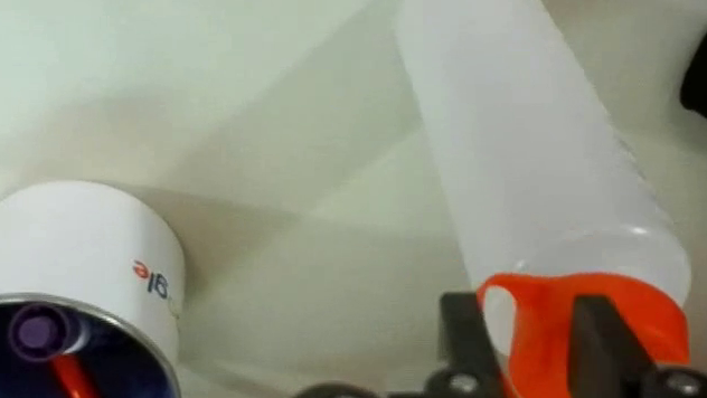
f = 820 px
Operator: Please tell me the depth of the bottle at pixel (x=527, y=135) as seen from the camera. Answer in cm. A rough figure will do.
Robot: 20cm.
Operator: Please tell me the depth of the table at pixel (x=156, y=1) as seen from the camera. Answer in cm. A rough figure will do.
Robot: 31cm.
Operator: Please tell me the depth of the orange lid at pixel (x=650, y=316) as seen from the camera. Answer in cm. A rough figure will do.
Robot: 17cm.
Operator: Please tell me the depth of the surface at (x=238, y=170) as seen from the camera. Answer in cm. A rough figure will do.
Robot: 35cm.
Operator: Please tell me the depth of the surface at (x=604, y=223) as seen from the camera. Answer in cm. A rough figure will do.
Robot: 17cm.
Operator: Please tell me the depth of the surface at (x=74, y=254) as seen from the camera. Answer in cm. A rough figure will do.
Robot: 29cm.
